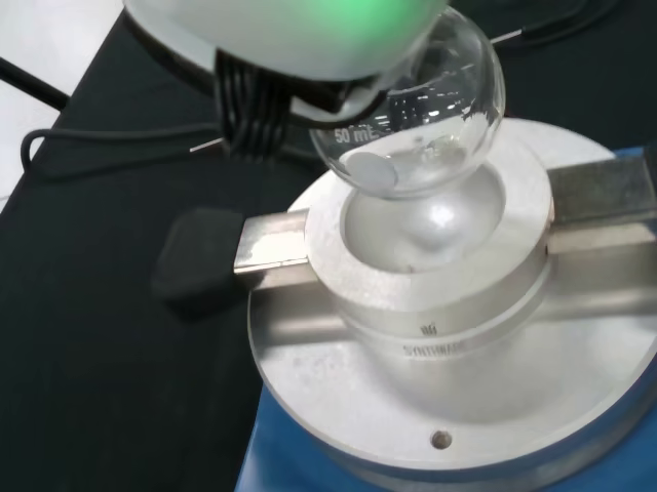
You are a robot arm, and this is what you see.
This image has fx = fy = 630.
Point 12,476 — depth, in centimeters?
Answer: Its depth is about 32.4 centimeters.
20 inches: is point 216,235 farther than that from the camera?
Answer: no
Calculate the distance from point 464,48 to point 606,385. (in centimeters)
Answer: It's about 10.0 centimeters.
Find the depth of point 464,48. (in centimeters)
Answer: Maybe 15.4 centimeters.
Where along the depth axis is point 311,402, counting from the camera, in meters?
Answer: Approximately 0.199 meters.
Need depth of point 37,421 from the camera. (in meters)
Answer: Looks like 0.342 meters.
